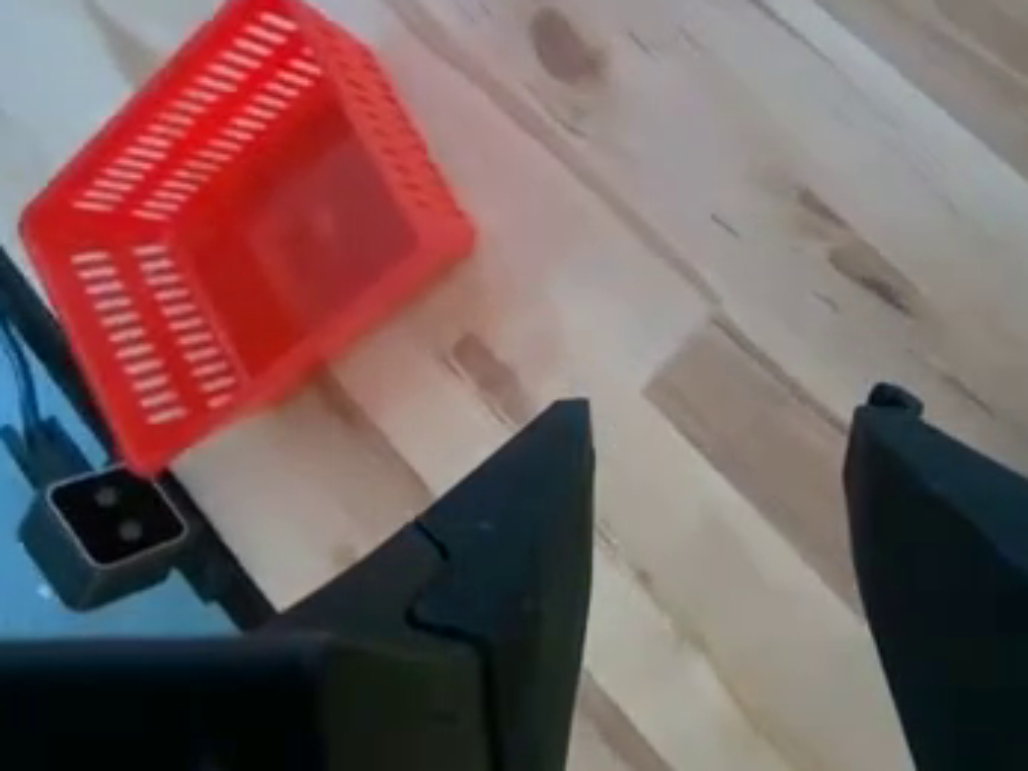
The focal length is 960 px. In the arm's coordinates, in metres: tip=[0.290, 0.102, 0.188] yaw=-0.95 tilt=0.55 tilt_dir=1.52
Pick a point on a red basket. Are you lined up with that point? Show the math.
Red basket: at (244, 223)
Going straight down, the gripper lands at: (960, 320)
Gap right in the picture ≈ -0.271 m
Gap up in the picture ≈ 0.030 m
Picture right, in the arm's axes = (cos(yaw), sin(yaw)) = (cos(-0.95), sin(-0.95)) = (0.582, -0.813)
Picture up, in the arm's axes = (-sin(yaw), cos(yaw)) = (0.813, 0.582)
Move = gap right × picture right + gap up × picture up = -0.271 × (0.582, -0.813) + 0.030 × (0.813, 0.582) = (-0.133, 0.238) m
New position = tip + move = (0.290, 0.102) + (-0.133, 0.238) = (0.157, 0.340) m
Length of the move = √((-0.133)² + 0.238²) = 0.273 m
Lined up (within 0.02 m)? 0.273 ≥ 0.02, so no
